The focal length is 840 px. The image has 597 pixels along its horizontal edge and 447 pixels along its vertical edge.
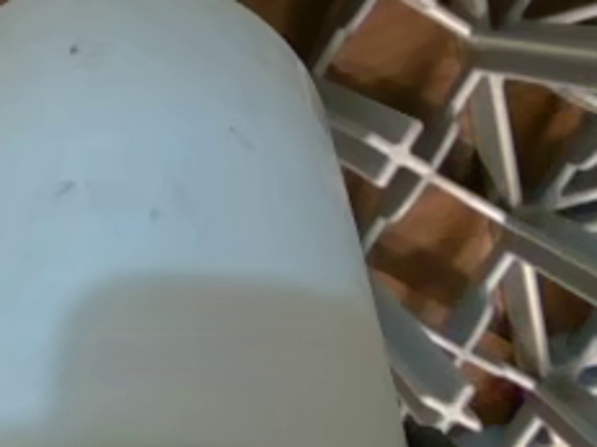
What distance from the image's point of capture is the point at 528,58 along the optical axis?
0.694 ft

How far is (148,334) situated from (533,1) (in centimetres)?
19.9

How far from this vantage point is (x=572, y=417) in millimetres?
254

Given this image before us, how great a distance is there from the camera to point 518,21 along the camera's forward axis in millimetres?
235

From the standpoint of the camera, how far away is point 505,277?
260mm

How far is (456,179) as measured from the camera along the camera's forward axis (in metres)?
0.257

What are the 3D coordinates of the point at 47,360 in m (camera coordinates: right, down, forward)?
(-0.022, 0.012, 0.070)

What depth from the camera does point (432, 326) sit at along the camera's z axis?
0.271 metres

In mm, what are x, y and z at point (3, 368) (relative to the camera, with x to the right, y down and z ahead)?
(-26, 13, 70)

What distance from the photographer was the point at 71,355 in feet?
0.232

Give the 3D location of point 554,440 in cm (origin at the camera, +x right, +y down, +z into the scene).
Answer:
(7.2, 6.4, 27.2)

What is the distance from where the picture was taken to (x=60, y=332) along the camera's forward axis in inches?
2.83

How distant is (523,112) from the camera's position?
0.256 m

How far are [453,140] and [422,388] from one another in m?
0.097
